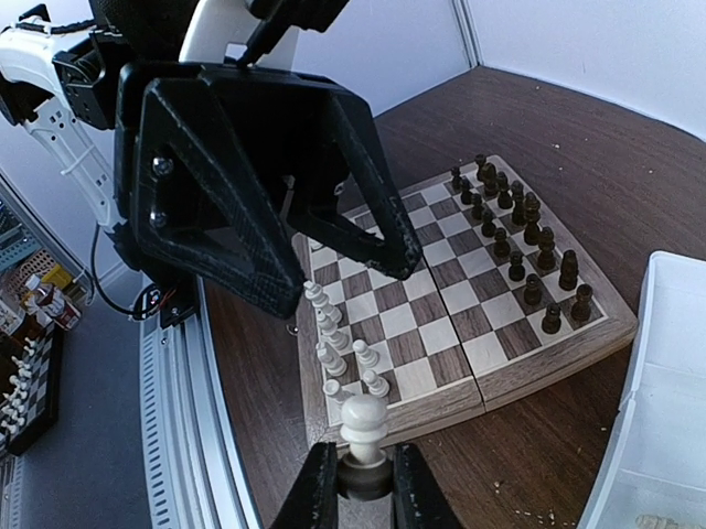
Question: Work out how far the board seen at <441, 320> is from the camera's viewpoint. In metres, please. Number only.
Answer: 0.313

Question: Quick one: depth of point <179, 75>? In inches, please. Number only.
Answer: 4.5

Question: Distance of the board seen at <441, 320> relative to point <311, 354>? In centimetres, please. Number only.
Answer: 12.4

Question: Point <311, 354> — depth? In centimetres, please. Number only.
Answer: 34.1

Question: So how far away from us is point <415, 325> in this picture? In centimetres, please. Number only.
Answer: 32.0

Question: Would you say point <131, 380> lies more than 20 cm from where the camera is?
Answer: Yes

